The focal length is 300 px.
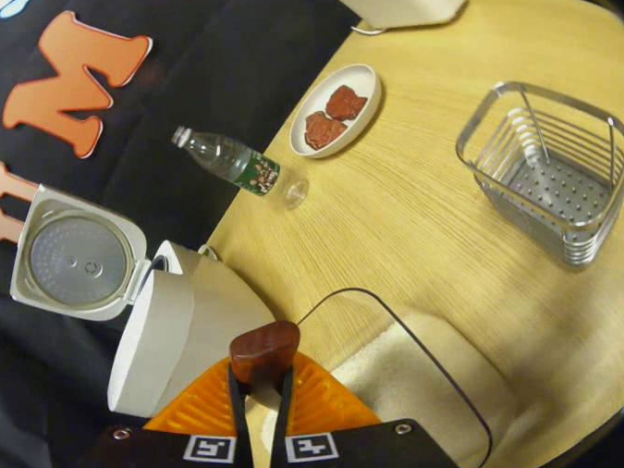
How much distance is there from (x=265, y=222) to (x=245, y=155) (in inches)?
7.06

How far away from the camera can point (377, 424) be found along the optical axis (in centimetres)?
7.1

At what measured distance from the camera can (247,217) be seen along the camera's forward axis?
616 millimetres

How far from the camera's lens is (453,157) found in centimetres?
27.5

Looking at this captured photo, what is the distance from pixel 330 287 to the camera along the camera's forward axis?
338 mm

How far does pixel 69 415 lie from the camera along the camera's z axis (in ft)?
1.568

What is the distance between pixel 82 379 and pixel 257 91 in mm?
1094

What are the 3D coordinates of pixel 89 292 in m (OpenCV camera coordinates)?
(-0.384, 0.125, 0.404)

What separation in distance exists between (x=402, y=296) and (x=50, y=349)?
1.046 metres

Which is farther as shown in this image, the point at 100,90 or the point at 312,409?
the point at 100,90

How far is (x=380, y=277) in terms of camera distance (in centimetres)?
29.0

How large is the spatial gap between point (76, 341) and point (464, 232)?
111.5 centimetres

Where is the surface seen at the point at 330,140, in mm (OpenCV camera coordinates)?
(33, -164, 440)

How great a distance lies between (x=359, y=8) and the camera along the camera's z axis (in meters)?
0.374

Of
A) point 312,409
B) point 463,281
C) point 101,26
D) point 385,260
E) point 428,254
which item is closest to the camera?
point 312,409

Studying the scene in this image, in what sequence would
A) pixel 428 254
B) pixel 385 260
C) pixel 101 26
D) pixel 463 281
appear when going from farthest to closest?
pixel 101 26, pixel 385 260, pixel 428 254, pixel 463 281

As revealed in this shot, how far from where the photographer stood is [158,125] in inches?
22.74

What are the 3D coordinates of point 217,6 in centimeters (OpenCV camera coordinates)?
(-18.1, -59.2, 45.7)

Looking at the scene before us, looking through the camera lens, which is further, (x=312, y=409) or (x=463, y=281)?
(x=463, y=281)

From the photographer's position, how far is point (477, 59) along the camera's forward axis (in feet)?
0.875

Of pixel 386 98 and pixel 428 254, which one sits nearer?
pixel 428 254

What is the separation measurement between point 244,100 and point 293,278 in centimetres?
50.2

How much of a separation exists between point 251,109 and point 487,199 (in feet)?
1.963
